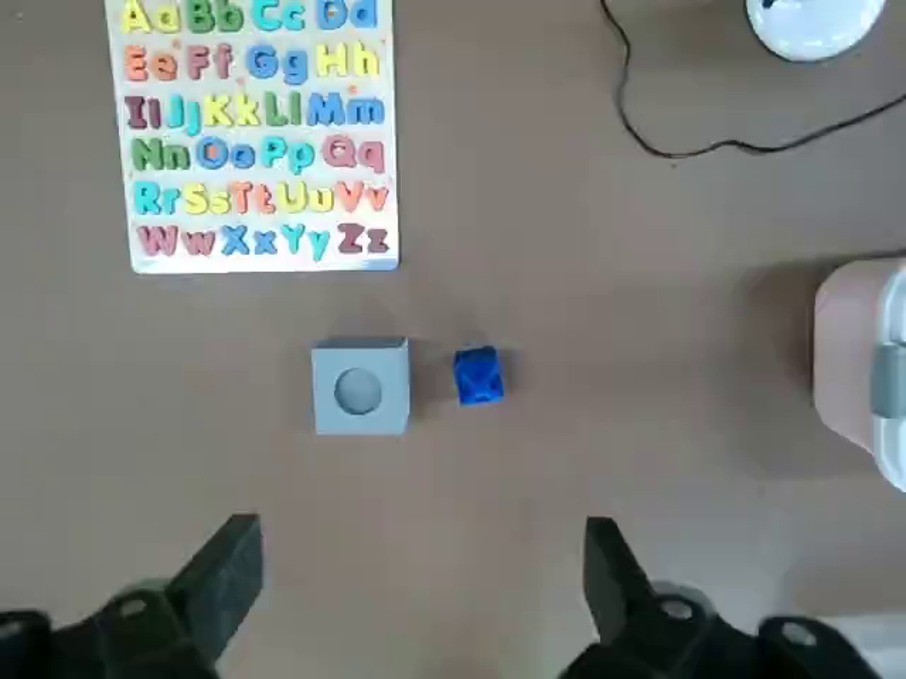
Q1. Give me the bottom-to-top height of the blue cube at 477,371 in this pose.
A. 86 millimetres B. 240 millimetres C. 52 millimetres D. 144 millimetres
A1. A

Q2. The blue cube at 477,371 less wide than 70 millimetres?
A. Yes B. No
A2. A

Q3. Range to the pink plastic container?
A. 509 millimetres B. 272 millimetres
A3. A

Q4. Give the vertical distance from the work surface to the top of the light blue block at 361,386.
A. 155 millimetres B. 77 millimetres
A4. B

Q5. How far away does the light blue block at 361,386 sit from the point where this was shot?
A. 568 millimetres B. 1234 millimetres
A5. A

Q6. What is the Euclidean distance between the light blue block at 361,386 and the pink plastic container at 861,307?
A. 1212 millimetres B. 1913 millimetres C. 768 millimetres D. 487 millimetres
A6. D

